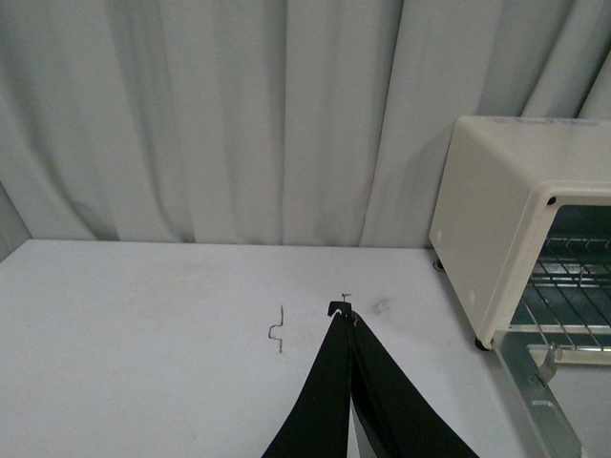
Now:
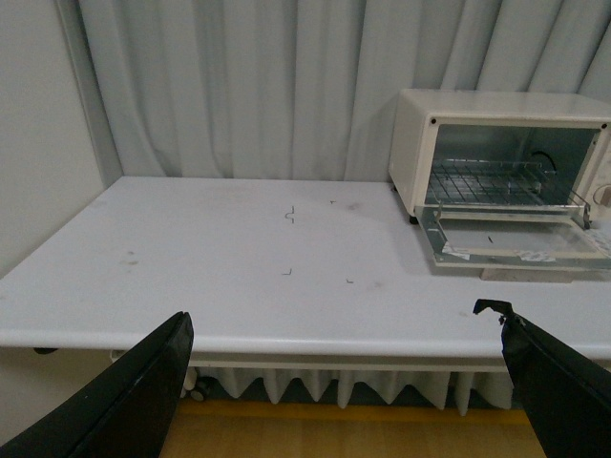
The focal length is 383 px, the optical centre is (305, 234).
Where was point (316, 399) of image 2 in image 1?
hidden
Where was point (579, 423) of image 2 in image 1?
on the gripper
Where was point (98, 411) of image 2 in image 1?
on the gripper
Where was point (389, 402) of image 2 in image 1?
hidden
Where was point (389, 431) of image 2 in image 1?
hidden
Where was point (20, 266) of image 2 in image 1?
out of view
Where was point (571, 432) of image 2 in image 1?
on the gripper
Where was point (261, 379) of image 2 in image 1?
hidden
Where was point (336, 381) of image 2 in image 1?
hidden
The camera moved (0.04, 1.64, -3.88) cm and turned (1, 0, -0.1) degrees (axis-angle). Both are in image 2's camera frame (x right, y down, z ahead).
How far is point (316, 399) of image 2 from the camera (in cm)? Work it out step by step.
Same point in image 1: hidden, so can't triangulate
Depth ≈ 92.5 cm
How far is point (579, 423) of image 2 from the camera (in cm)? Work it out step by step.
Same point in image 1: it moves with the camera, so can't triangulate
Depth ≈ 7.6 cm
